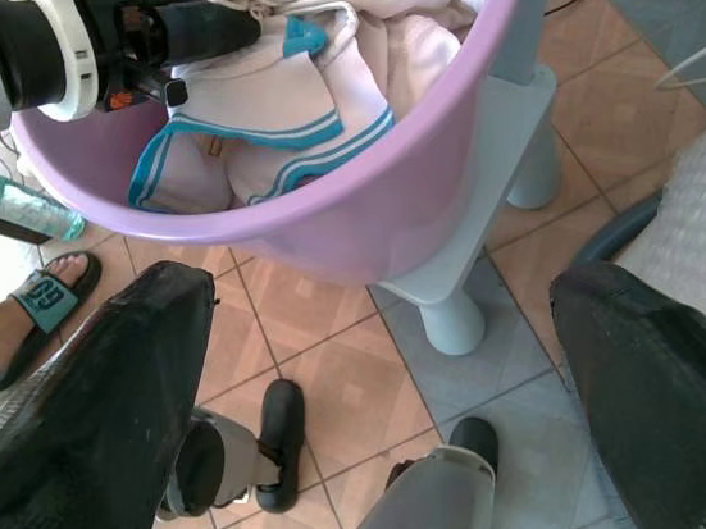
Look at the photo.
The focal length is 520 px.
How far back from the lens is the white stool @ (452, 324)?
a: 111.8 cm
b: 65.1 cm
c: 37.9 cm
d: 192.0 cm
b: 65.1 cm
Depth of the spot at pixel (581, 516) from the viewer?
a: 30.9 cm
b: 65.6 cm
b: 65.6 cm
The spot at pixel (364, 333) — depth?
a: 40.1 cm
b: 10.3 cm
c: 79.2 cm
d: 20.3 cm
c: 79.2 cm
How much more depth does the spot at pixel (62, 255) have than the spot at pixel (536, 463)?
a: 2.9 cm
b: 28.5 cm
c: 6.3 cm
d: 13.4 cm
b: 28.5 cm
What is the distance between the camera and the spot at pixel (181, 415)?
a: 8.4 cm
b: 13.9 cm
a: 8.4 cm
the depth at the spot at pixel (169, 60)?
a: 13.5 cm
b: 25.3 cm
b: 25.3 cm
